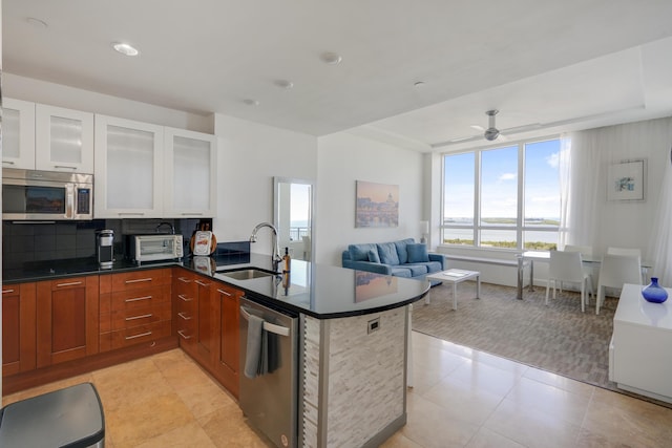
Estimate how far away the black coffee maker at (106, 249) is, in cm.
306.1
